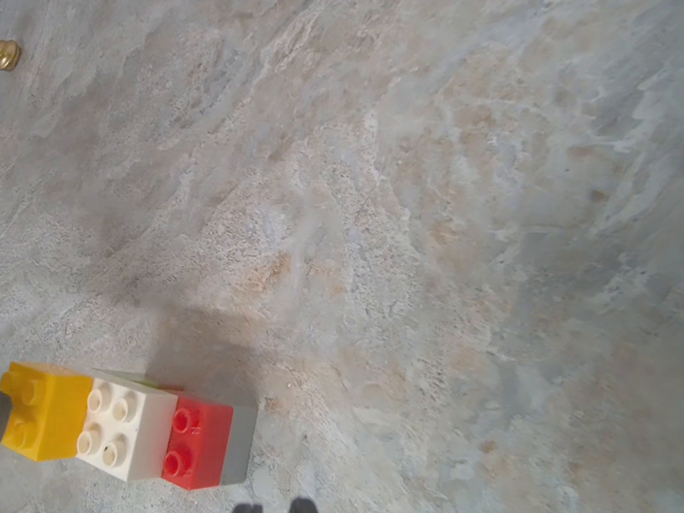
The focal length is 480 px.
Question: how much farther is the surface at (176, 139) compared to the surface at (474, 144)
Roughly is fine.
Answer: 83 millimetres

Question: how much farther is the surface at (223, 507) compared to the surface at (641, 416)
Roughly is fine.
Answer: 52 millimetres

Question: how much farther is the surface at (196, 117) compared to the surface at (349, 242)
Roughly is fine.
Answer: 68 millimetres

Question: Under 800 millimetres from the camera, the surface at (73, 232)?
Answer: Yes

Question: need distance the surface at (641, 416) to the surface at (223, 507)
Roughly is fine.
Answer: 171 millimetres

